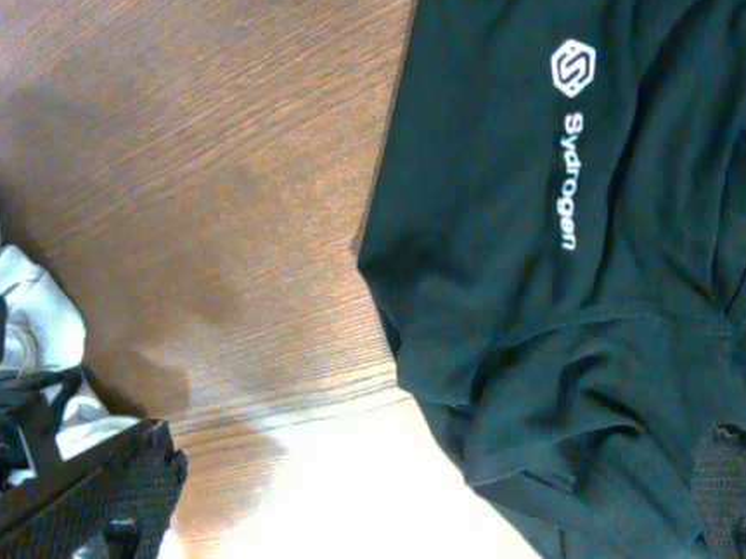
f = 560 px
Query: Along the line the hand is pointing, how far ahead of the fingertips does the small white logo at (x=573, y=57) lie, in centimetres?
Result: It's 18.8 centimetres.
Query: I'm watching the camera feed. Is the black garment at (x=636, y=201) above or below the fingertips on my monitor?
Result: In the frame, the black garment at (x=636, y=201) is above the fingertips.
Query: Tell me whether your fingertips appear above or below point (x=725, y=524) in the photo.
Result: The fingertips appear above point (x=725, y=524) in the photo.
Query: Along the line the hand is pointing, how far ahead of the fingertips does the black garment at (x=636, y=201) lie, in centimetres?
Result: It's 15.3 centimetres.
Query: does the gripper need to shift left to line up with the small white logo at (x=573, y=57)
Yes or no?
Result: No
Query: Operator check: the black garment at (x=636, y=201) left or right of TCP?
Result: For the black garment at (x=636, y=201), it's right.
